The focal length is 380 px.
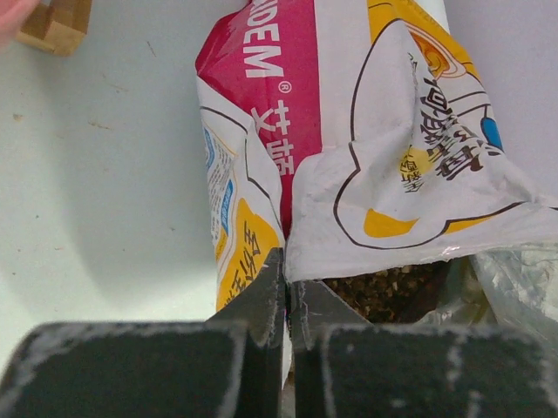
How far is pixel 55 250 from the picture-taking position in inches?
9.09

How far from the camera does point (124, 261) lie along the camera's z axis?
0.844ft

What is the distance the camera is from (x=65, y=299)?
0.770 feet

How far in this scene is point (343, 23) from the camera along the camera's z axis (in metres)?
0.216

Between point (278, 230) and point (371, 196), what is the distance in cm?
4.8

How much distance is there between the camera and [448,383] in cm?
3.0

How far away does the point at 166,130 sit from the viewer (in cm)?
27.6

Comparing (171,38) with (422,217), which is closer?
(422,217)

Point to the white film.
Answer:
(287, 270)

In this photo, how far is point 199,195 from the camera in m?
0.292

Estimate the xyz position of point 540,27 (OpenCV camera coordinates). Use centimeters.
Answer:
(37.6, -26.1, 51.8)

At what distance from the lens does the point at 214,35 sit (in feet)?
0.799

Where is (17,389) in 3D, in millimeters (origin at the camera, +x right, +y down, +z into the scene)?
(-21, 15, 31)

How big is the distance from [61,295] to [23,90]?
0.404 ft

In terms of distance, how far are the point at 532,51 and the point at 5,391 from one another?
0.690 m

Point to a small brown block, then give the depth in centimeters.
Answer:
(57, 22), 19.6 centimeters

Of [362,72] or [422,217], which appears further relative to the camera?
[362,72]

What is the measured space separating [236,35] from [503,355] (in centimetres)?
23.5
